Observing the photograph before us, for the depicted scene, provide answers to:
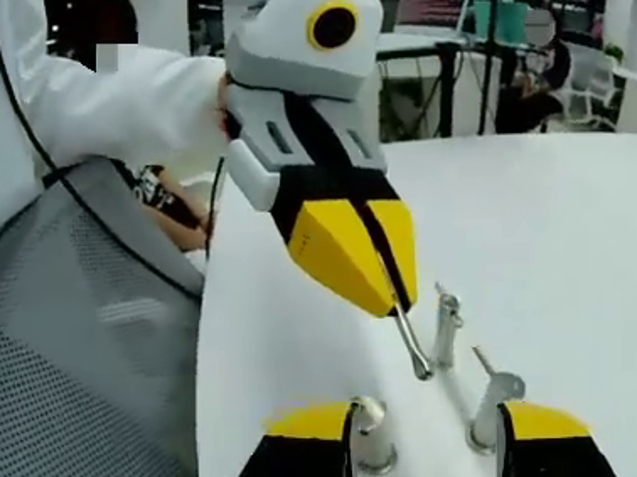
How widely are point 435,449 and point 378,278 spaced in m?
0.137

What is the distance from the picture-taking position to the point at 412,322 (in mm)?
272

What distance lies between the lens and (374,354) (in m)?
0.252

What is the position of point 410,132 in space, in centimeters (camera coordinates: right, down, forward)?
(57.4, -69.6, 220.6)

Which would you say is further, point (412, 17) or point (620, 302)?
point (412, 17)

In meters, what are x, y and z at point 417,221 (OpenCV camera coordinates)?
(0.110, -0.019, 0.391)

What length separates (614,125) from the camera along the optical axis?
243.9 centimetres

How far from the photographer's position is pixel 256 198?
0.477ft

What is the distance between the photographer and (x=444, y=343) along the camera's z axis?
0.216 meters

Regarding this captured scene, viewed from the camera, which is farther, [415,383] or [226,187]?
[226,187]

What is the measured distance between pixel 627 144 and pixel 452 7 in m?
0.508

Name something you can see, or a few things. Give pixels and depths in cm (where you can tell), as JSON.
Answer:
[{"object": "mesh chair", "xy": [53, 375]}, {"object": "cotter pin", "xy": [413, 343]}, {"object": "upright pins", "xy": [447, 327], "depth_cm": 20.5}]

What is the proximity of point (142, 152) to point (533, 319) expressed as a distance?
358 millimetres

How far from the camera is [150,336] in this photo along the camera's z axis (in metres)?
0.283

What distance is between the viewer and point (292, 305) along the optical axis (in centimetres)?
30.9

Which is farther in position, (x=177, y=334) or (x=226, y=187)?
(x=226, y=187)

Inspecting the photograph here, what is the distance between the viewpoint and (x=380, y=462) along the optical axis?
0.561 ft

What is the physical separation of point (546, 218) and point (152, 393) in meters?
0.451
